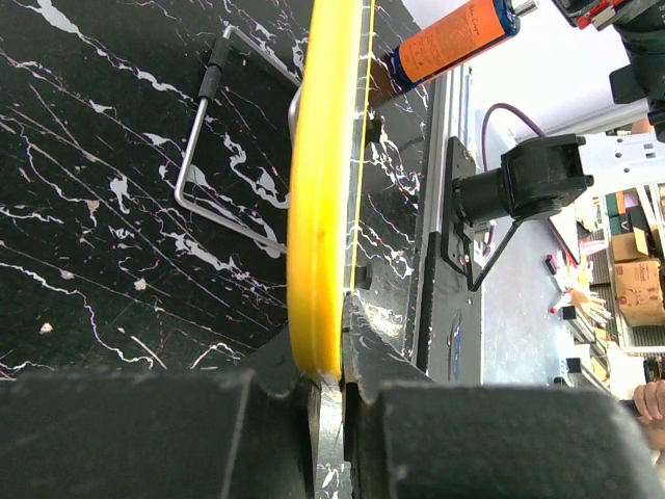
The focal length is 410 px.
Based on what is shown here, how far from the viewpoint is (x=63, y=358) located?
19.3 centimetres

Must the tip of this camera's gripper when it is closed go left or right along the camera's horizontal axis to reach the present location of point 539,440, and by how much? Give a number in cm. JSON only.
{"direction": "right", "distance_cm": 1.8}

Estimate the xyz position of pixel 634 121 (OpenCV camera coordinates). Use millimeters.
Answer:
(561, -247, 749)

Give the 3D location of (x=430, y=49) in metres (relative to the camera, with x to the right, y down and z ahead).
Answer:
(0.112, -0.236, 0.467)

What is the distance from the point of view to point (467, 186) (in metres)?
0.52

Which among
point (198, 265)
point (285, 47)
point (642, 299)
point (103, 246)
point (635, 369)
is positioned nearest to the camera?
point (103, 246)

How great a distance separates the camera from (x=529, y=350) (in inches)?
25.57

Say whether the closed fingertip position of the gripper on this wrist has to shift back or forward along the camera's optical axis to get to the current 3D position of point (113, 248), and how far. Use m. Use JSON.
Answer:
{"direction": "forward", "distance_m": 0.069}

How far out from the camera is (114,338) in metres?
0.21

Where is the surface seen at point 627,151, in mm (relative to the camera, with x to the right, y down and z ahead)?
(311, -108, 426)

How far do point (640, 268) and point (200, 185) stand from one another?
10.624 ft

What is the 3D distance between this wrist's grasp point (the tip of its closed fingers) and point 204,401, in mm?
113

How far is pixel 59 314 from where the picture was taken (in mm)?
195

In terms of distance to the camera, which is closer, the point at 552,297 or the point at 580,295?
the point at 552,297

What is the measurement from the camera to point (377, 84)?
0.46 meters

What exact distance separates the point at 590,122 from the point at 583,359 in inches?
18.82

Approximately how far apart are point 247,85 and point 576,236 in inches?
38.02

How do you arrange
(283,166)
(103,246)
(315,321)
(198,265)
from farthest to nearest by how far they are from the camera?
(283,166)
(198,265)
(103,246)
(315,321)

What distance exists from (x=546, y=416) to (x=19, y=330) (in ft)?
0.72

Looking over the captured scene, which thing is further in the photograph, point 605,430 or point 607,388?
point 607,388

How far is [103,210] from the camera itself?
0.717 ft

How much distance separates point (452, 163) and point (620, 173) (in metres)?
0.19

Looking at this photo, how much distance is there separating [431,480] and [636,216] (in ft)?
11.46

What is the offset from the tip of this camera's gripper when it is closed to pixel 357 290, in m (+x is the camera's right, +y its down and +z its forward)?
(0.023, 0.013, 0.205)

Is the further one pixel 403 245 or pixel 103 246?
pixel 403 245

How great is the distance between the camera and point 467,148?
0.60 meters

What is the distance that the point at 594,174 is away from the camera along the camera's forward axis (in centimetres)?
43.0
